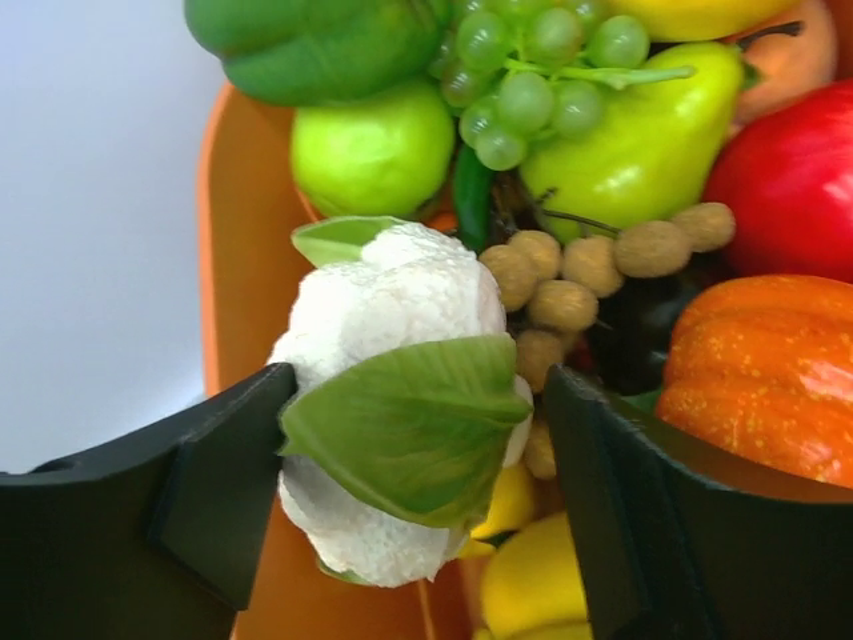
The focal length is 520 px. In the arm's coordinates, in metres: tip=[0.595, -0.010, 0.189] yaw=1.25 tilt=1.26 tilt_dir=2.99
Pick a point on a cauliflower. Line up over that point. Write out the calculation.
Cauliflower: at (416, 287)
Where the gripper would land: (418, 382)
Gap right in the picture ≈ 0.010 m
Gap up in the picture ≈ 0.020 m
Picture right, in the arm's axes = (cos(yaw), sin(yaw)) = (cos(1.25), sin(1.25)) = (0.315, 0.949)
Picture up, in the arm's axes = (-sin(yaw), cos(yaw)) = (-0.949, 0.315)
Move = gap right × picture right + gap up × picture up = 0.010 × (0.315, 0.949) + 0.020 × (-0.949, 0.315) = (-0.016, 0.016) m
Target = tip + move = (0.595, -0.010) + (-0.016, 0.016) = (0.579, 0.006) m
Distance to move = √((-0.016)² + 0.016²) = 0.023 m
Already lined up (within 0.02 m)? 0.023 ≥ 0.02, so no
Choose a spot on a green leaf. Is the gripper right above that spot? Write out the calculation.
Green leaf: at (409, 430)
Where the gripper would land: (418, 382)
Gap right in the picture ≈ 0.013 m
Gap up in the picture ≈ -0.018 m
Picture right, in the arm's axes = (cos(yaw), sin(yaw)) = (cos(1.25), sin(1.25)) = (0.315, 0.949)
Picture up, in the arm's axes = (-sin(yaw), cos(yaw)) = (-0.949, 0.315)
Move = gap right × picture right + gap up × picture up = 0.013 × (0.315, 0.949) + (-0.018) × (-0.949, 0.315) = (0.021, 0.007) m
Target = tip + move = (0.595, -0.010) + (0.021, 0.007) = (0.616, -0.003) m
Distance to move = √(0.021² + 0.007²) = 0.022 m
Lined up (within 0.02 m)? 0.022 ≥ 0.02, so no
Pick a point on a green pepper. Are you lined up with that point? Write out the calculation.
Green pepper: at (288, 52)
Where the gripper would land: (418, 382)
Gap right in the picture ≈ -0.035 m
Gap up in the picture ≈ 0.112 m
Picture right, in the arm's axes = (cos(yaw), sin(yaw)) = (cos(1.25), sin(1.25)) = (0.315, 0.949)
Picture up, in the arm's axes = (-sin(yaw), cos(yaw)) = (-0.949, 0.315)
Move = gap right × picture right + gap up × picture up = -0.035 × (0.315, 0.949) + 0.112 × (-0.949, 0.315) = (-0.117, 0.002) m
Target = tip + move = (0.595, -0.010) + (-0.117, 0.002) = (0.478, -0.008) m
Distance to move = √((-0.117)² + 0.002²) = 0.117 m
Lined up (within 0.02 m)? 0.117 ≥ 0.02, so no
